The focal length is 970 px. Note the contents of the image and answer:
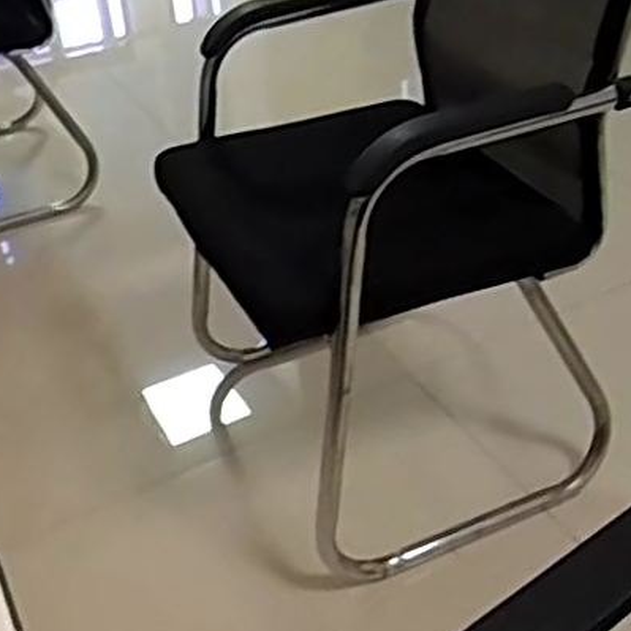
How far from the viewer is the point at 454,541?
4.397ft

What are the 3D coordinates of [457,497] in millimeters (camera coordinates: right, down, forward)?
(229, 290, 1574)

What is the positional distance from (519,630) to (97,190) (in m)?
1.801

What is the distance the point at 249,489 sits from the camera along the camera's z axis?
157.4cm

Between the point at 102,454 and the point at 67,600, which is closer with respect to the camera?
the point at 67,600

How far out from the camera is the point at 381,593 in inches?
51.64

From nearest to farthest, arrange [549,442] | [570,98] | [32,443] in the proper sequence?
[570,98]
[549,442]
[32,443]

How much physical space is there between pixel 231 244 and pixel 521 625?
702 mm

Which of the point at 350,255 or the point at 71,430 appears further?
the point at 71,430

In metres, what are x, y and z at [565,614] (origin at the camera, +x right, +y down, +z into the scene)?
(0.135, 0.160, 0.532)

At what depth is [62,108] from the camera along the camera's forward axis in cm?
211.7

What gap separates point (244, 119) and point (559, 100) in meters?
1.586

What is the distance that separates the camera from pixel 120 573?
133.7 centimetres

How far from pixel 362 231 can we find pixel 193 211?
0.322 metres

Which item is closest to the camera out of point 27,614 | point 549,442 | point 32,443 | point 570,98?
point 570,98

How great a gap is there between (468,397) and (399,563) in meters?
0.357

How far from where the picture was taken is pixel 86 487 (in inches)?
83.19

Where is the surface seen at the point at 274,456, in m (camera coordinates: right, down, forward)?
(-0.069, 0.237, 1.670)

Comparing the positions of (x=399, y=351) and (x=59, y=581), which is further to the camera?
(x=399, y=351)

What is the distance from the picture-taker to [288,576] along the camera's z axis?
1.328 m

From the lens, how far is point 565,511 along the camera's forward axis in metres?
1.385

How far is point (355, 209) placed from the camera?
106.0cm

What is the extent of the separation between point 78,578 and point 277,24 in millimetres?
808
